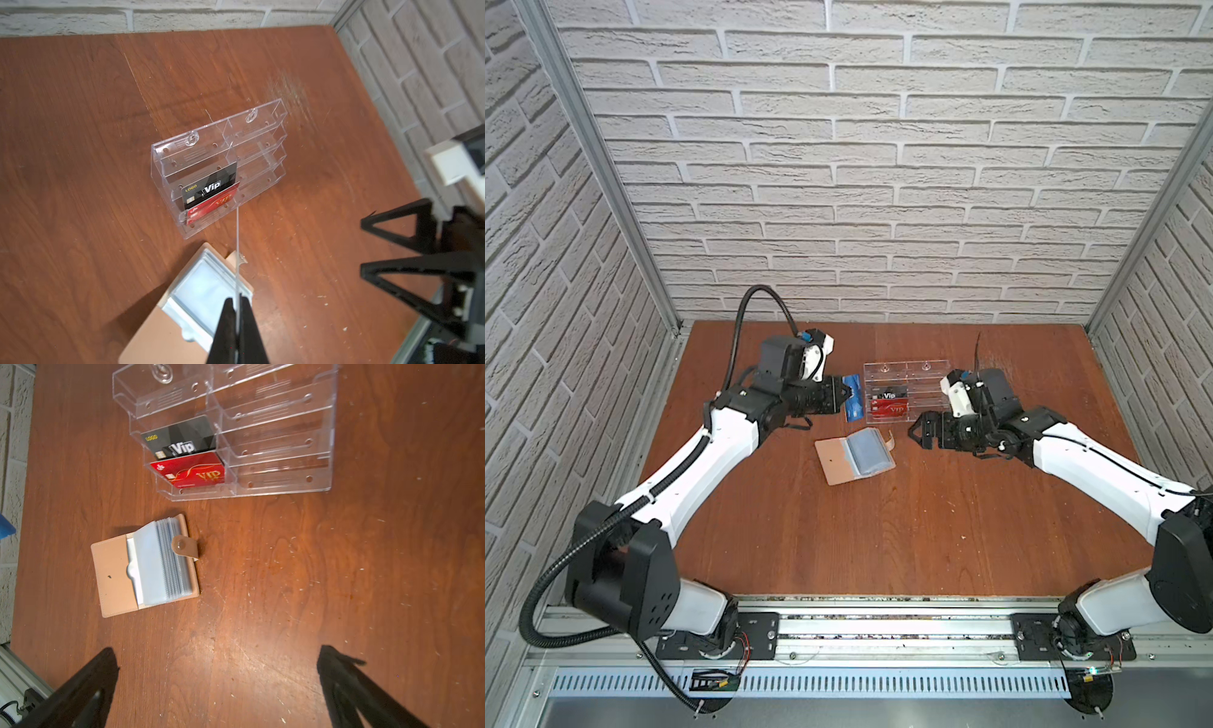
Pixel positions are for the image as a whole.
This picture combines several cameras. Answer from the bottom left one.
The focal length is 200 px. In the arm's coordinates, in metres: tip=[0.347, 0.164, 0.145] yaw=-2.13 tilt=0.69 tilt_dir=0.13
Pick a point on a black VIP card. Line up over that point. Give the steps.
Black VIP card: at (183, 439)
Going straight down, the gripper lands at: (279, 601)
Offset right in the image ≈ -0.082 m
Offset up in the image ≈ 0.153 m
Image right, in the arm's axes = (cos(yaw), sin(yaw)) = (cos(-2.13), sin(-2.13)) = (-0.531, -0.848)
Image up, in the arm's axes = (-sin(yaw), cos(yaw)) = (0.848, -0.531)
Move = offset right × image right + offset up × image up = -0.082 × (-0.531, -0.848) + 0.153 × (0.848, -0.531) = (0.173, -0.012) m
Target = tip + move = (0.347, 0.164) + (0.173, -0.012) = (0.520, 0.152) m
Distance to move = √(0.173² + (-0.012)²) = 0.173 m
Lined up before moving (within 0.02 m)? 0.173 ≥ 0.02, so no
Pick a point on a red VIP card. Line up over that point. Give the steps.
Red VIP card: at (193, 470)
Going straight down, the gripper lands at: (279, 601)
Offset right in the image ≈ -0.089 m
Offset up in the image ≈ 0.133 m
Image right, in the arm's axes = (cos(yaw), sin(yaw)) = (cos(-2.13), sin(-2.13)) = (-0.531, -0.848)
Image up, in the arm's axes = (-sin(yaw), cos(yaw)) = (0.848, -0.531)
Move = offset right × image right + offset up × image up = -0.089 × (-0.531, -0.848) + 0.133 × (0.848, -0.531) = (0.160, 0.005) m
Target = tip + move = (0.347, 0.164) + (0.160, 0.005) = (0.507, 0.169) m
Distance to move = √(0.160² + 0.005²) = 0.160 m
Lined up before moving (within 0.02 m)? 0.160 ≥ 0.02, so no
